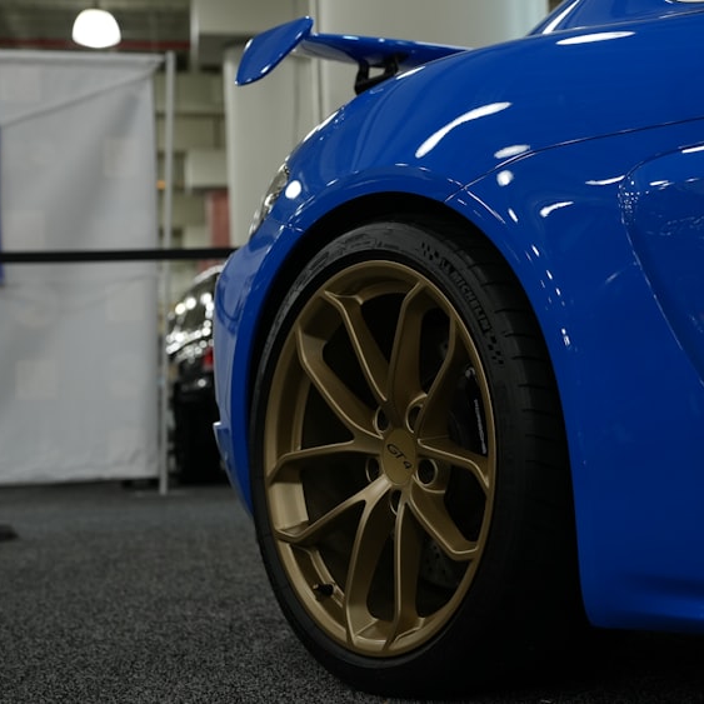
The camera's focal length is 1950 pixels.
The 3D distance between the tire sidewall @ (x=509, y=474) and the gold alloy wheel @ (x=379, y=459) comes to 0.29 meters.
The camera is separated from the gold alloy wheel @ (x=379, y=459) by 2.98 meters.
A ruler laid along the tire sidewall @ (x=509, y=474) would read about 0.68 meters.
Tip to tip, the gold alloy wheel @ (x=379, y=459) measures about 0.60 meters.
